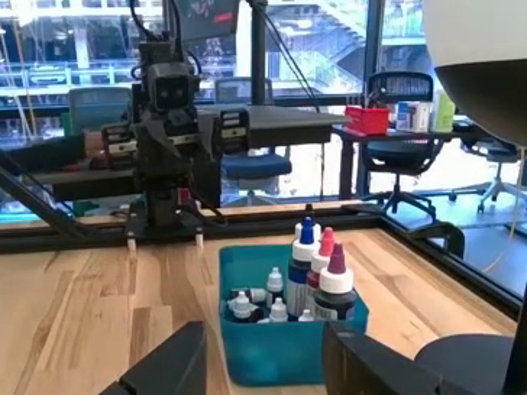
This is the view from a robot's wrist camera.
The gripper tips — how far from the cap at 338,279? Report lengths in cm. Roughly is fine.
28

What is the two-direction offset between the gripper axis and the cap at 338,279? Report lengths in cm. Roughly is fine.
right by 8 and down by 9

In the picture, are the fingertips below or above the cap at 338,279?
Below

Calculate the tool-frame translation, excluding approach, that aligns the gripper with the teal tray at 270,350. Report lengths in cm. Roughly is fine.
right by 2 and down by 15

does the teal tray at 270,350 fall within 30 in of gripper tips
Yep

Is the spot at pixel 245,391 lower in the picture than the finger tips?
Yep

